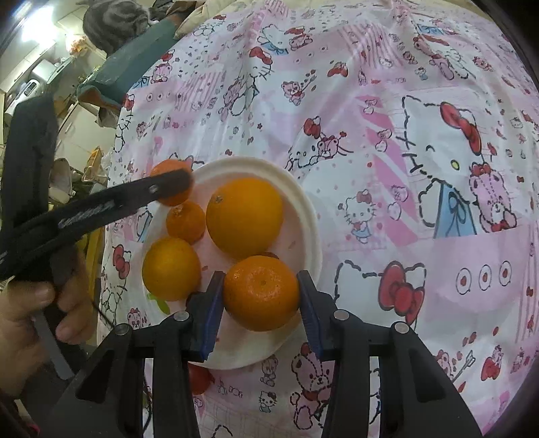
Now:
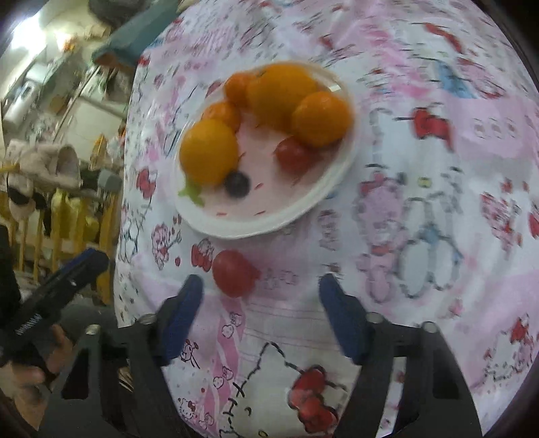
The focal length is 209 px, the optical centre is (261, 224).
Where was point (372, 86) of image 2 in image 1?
[352, 221]
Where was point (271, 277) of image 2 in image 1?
[222, 387]
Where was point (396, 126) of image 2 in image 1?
[363, 286]
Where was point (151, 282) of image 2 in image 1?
hidden
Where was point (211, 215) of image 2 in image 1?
hidden
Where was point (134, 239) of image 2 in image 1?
[113, 312]
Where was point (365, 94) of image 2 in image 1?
[340, 232]
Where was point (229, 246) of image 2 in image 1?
hidden
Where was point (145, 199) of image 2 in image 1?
[121, 279]
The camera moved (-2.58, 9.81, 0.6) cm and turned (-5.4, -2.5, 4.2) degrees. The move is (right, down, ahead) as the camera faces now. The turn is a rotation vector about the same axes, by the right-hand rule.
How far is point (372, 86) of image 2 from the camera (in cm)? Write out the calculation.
In image 1: (352, 221)
Lens distortion: too large to triangulate
Depth ≈ 13.0 cm
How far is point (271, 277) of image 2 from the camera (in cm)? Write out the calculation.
In image 1: (222, 387)
Lens distortion: too large to triangulate
Depth ≈ 15.8 cm
